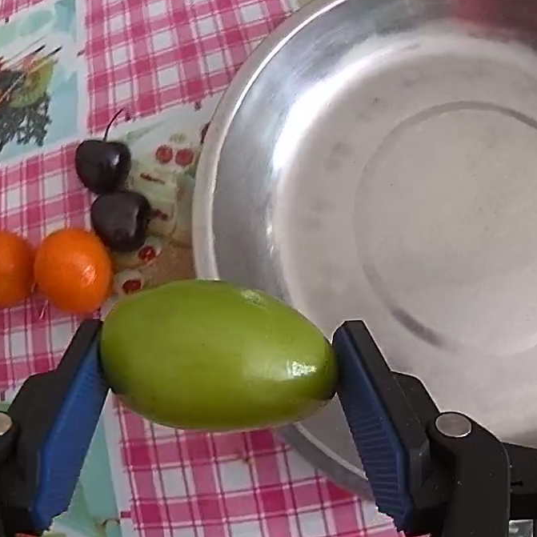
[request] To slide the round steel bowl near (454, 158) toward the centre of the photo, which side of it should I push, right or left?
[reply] right
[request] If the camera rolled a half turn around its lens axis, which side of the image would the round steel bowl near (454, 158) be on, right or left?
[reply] left
